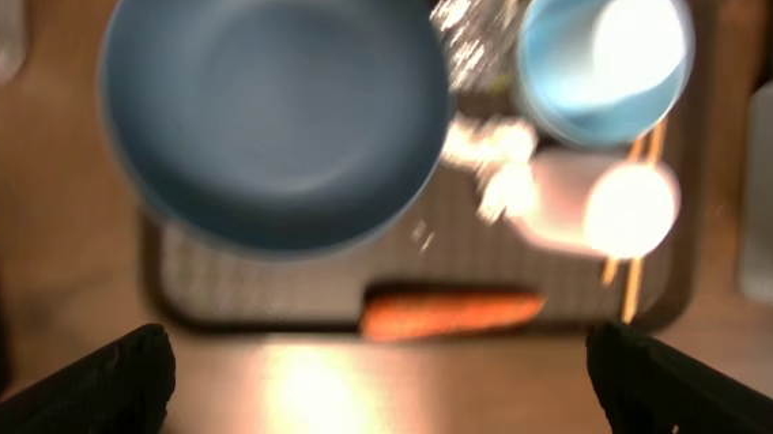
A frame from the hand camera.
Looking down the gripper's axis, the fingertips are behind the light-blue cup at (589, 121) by 21.3 cm.
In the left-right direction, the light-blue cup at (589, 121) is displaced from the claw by 14.2 cm to the right.
